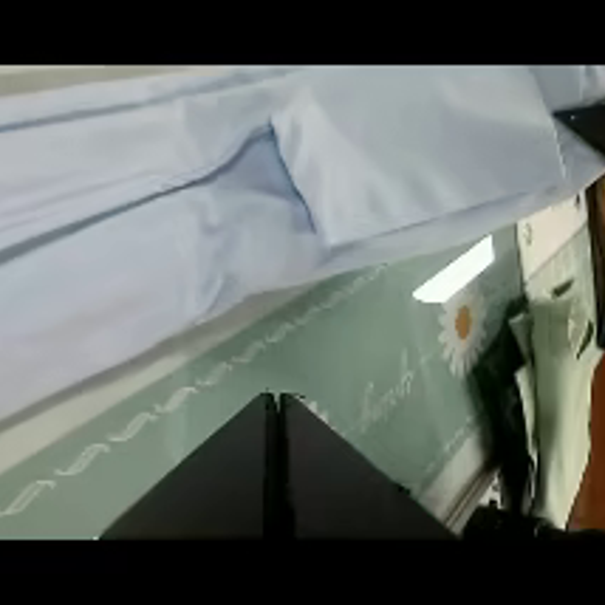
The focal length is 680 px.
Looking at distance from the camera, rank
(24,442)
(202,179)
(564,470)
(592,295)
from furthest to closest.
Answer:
1. (592,295)
2. (564,470)
3. (202,179)
4. (24,442)

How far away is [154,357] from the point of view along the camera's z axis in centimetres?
39.8

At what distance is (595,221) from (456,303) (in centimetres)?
53.5

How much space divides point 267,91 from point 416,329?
282 millimetres

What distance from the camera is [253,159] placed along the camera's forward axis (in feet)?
1.53

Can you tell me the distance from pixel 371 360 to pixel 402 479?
12.9 centimetres

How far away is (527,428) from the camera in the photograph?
788mm

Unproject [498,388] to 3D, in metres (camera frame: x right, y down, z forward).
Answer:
(0.232, 0.102, 0.807)

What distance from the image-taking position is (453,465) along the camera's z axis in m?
0.72

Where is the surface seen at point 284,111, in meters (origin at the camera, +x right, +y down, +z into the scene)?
(-0.013, -0.137, 0.489)

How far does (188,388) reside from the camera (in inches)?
16.54

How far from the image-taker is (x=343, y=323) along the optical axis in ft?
1.82

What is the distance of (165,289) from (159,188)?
0.06 m

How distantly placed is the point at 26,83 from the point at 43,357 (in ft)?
0.45

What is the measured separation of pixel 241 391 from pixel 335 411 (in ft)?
0.37

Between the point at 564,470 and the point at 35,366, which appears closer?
the point at 35,366

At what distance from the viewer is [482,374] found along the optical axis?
77.7 centimetres

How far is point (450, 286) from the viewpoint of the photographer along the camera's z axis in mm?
712

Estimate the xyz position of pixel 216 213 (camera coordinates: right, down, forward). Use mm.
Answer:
(-56, -58, 439)

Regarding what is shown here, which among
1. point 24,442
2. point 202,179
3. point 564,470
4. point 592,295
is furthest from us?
point 592,295

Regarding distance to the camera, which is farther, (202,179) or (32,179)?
(202,179)

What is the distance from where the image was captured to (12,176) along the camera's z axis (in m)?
0.33

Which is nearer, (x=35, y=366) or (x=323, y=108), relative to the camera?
(x=35, y=366)
